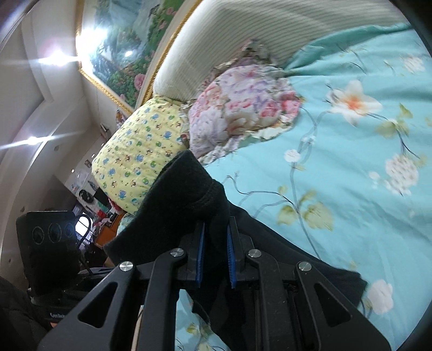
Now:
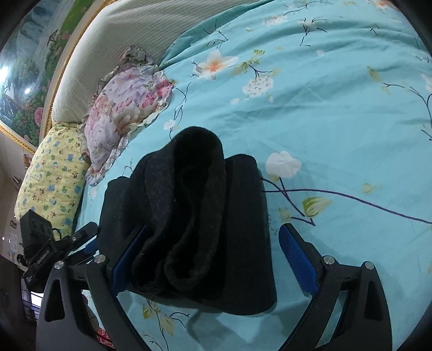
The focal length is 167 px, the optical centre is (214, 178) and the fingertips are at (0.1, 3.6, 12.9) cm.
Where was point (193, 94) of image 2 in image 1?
[327, 130]
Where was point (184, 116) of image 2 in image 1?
[313, 157]
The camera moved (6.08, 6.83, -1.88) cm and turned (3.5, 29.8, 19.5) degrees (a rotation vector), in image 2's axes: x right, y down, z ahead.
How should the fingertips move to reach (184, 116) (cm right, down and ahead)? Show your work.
In image 1: (313, 157)
Lens distortion: large, but it has little effect on this depth
Corrected for the turn = (313, 157) rotated by (-3.5, -29.8, -19.5) degrees = (209, 156)
Shift in y = 156 - 116 = 40 px
Pixels from centre = 156 - 178 = -22 px
Depth = (focal length * move down - pixels from centre * move ahead) / shift = (167 * 6.83 - (-22) * (-1.88)) / 40 = (1140.61 - 41.36) / 40 = 1099.25 / 40 = 27.5 cm
Right of the camera ~ -5.2 cm
Down from the camera ~ -10.9 cm
Offset = (right, down, depth) - fingertips = (-5.2, -10.9, 27.5) - (0.1, 3.6, 12.9) = (-5.3, -14.5, 14.6) cm
Between the fingers? no
